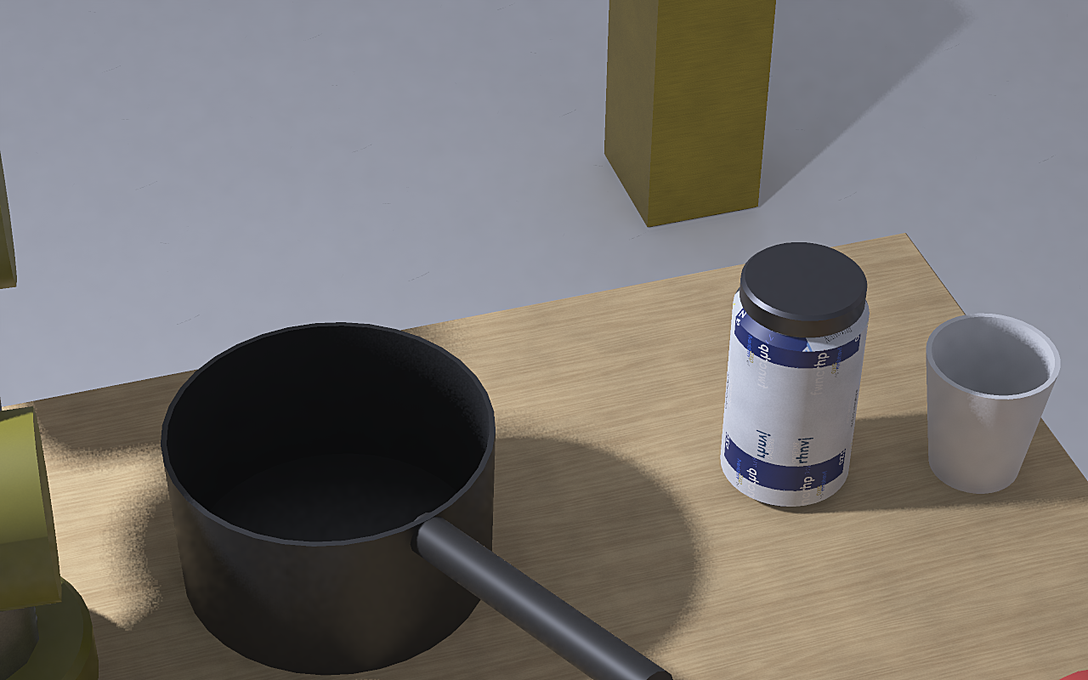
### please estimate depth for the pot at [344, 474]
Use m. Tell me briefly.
1.24 m from the camera.

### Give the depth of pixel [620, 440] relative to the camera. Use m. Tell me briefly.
Pixel [620, 440] sits about 1.27 m away.

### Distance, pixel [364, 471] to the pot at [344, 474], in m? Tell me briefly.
About 0.01 m.

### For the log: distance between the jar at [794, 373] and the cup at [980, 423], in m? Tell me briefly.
Around 0.11 m.

